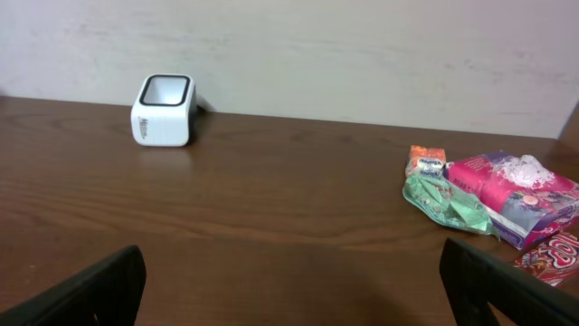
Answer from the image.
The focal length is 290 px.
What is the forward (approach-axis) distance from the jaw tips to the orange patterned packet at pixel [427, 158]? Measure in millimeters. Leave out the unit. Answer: 330
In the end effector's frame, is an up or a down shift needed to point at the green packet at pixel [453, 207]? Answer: down
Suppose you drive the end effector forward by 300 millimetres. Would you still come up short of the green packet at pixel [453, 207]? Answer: no
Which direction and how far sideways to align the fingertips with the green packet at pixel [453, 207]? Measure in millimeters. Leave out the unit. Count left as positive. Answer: -188
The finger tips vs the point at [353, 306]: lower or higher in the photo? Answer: higher
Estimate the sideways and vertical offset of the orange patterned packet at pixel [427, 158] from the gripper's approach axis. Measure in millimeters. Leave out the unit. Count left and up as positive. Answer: (-208, -107)
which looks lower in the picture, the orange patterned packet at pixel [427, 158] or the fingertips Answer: the fingertips
